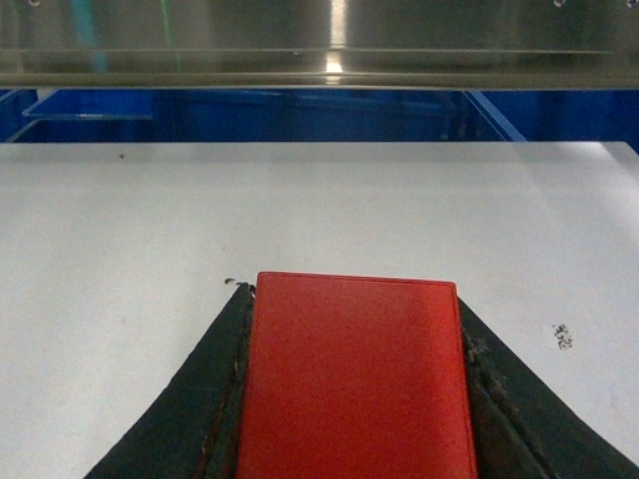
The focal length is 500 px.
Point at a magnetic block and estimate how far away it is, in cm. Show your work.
Position in the image: (353, 373)
Endpoints: (246, 375), (464, 375)
Size in pixels = 464 - 246 = 218 px
Real size ≈ 3.2 cm
Depth = focal length × real size / size in pixels = 500 × 3.2 / 218 = 7.3 cm
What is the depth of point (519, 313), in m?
0.336
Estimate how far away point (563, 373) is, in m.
0.301
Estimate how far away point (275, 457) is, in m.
0.071
